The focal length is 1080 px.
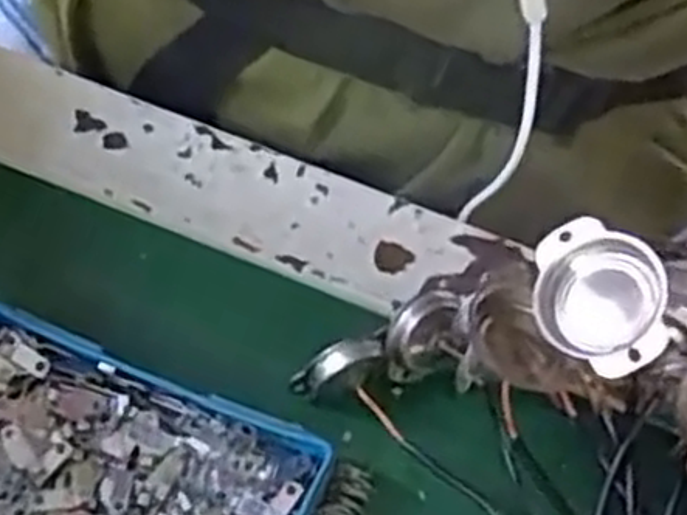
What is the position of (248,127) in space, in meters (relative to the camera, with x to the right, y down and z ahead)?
(-0.033, -0.045, 0.379)

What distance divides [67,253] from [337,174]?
3.65 inches

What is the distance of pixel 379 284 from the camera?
0.345 meters

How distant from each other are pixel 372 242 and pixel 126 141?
3.52 inches

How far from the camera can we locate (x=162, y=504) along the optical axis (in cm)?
30.6

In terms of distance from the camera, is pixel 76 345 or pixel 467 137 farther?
pixel 467 137

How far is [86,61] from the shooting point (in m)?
0.425

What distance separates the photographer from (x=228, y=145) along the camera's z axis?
36.3 centimetres

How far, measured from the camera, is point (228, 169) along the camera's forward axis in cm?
35.8

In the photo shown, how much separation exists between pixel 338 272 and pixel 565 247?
4.52 inches

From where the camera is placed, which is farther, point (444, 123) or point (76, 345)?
point (444, 123)

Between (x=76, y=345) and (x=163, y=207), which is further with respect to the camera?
(x=163, y=207)

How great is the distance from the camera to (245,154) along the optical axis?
14.21 inches

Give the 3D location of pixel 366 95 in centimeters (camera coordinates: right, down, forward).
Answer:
(0.7, -5.5, 37.1)

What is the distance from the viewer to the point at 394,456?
32.9 centimetres

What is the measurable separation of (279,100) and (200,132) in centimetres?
3.2

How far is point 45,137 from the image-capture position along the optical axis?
35.9 centimetres

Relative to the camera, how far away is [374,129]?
37.4cm

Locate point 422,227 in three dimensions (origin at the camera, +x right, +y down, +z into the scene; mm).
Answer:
(26, -9, 356)

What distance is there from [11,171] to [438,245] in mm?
142

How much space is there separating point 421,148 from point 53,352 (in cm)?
14.5
